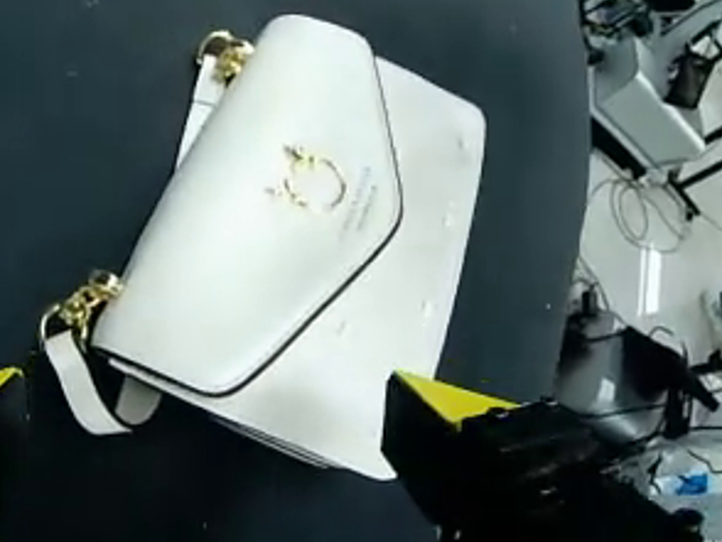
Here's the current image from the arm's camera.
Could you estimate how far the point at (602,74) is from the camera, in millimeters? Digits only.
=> 1841
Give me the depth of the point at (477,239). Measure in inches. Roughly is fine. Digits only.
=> 13
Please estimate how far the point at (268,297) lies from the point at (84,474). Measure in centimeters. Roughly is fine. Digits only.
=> 12
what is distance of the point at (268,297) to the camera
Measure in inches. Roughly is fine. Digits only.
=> 8
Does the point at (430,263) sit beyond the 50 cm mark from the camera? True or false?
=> False.
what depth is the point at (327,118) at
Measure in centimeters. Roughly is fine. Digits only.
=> 24
